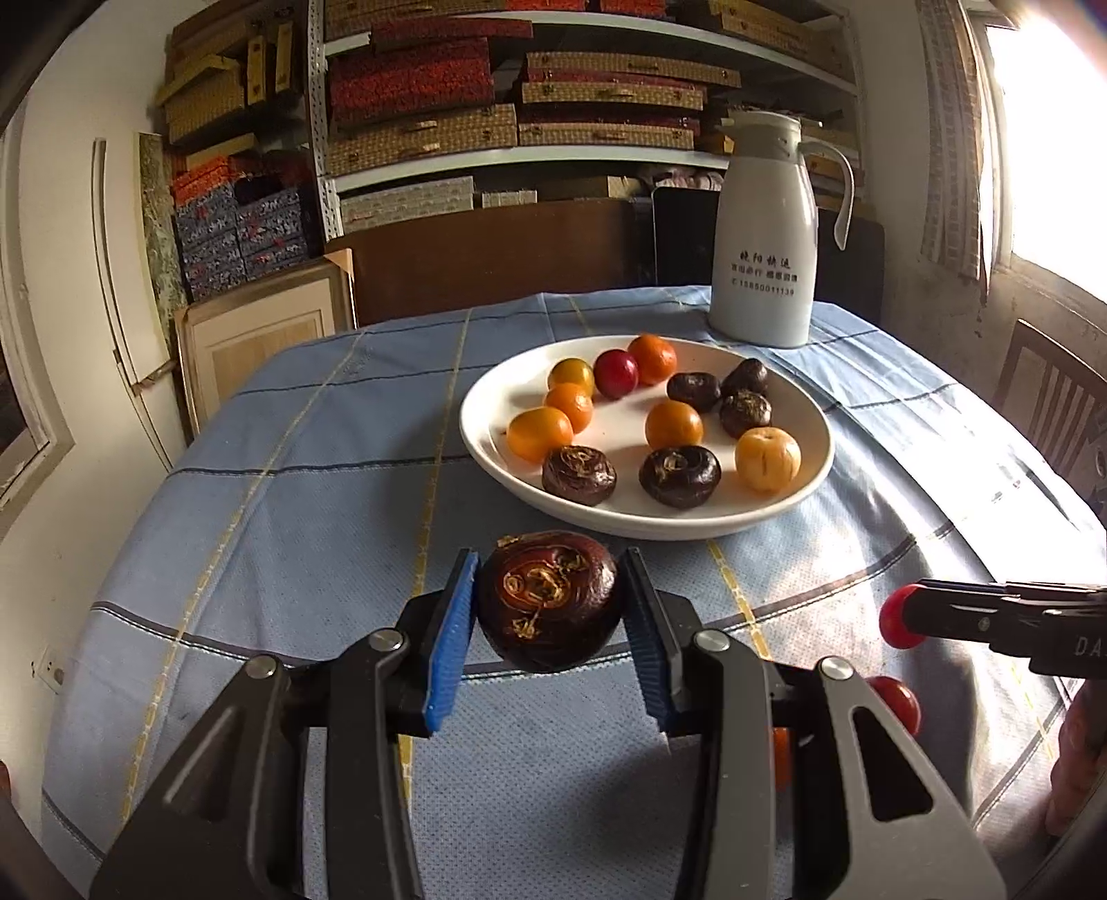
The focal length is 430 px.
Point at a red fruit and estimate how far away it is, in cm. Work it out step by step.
Pixel: (616, 370)
Edges: (610, 349), (622, 396)
Span in the image = sqrt((622 - 610)**2 + (396 - 349)**2) = 49 px
Physical span ~ 3.8 cm
Distance = focal length * physical span / span in the image = 430 * 3.8 / 49 = 33.3 cm
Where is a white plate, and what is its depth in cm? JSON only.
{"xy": [513, 385], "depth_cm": 33.5}
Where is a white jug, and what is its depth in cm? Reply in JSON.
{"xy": [766, 226], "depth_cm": 38.9}
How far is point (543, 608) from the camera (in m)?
0.101
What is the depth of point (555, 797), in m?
0.118
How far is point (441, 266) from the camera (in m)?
1.082
